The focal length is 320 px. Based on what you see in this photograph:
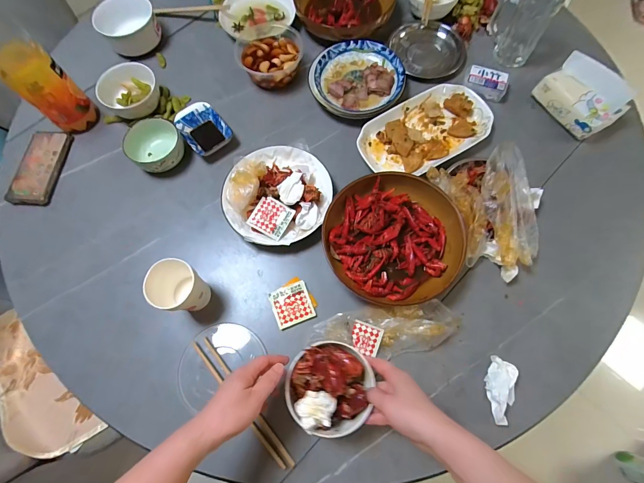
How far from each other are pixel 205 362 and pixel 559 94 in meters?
0.83

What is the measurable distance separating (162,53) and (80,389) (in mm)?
735

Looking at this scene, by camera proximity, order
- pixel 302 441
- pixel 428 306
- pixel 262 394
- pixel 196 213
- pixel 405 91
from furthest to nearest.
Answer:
1. pixel 405 91
2. pixel 196 213
3. pixel 428 306
4. pixel 302 441
5. pixel 262 394

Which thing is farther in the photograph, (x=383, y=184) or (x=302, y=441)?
(x=383, y=184)

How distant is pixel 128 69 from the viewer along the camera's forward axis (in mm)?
714

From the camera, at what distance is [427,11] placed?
703 millimetres

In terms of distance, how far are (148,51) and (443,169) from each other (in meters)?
0.74

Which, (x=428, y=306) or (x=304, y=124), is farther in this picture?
(x=304, y=124)

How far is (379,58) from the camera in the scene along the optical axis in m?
0.70

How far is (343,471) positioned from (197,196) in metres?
0.54

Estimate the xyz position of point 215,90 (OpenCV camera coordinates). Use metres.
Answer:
(-0.242, -0.342, 0.734)

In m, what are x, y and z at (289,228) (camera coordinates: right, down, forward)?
(-0.059, -0.024, 0.587)

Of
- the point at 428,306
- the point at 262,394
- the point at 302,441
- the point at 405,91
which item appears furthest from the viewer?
the point at 405,91

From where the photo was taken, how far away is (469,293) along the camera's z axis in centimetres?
56.4

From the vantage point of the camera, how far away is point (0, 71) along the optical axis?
576 millimetres

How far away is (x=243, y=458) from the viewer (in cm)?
49.3

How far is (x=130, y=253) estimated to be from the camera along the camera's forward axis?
613mm

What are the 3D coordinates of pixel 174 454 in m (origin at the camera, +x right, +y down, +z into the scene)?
(-0.145, 0.210, 0.320)

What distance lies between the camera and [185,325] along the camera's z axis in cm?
56.0

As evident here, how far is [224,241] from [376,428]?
40.9cm

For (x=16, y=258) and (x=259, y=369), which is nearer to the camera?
(x=259, y=369)

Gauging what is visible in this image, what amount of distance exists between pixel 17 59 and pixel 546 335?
3.384ft

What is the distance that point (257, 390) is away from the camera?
0.39 m
